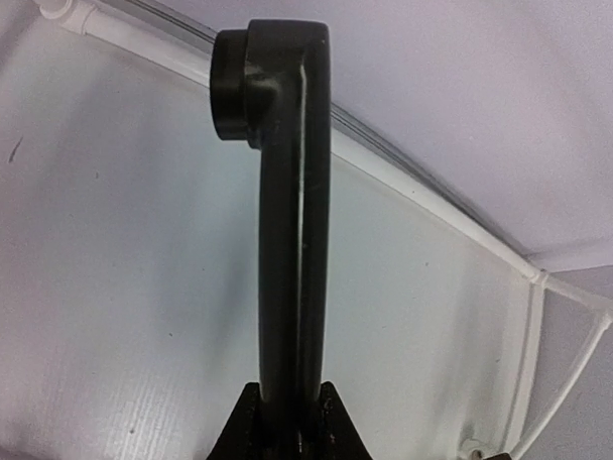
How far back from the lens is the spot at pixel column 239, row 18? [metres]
0.330 metres

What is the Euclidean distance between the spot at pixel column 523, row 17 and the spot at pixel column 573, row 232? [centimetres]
47.0 centimetres

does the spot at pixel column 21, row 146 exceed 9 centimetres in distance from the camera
yes

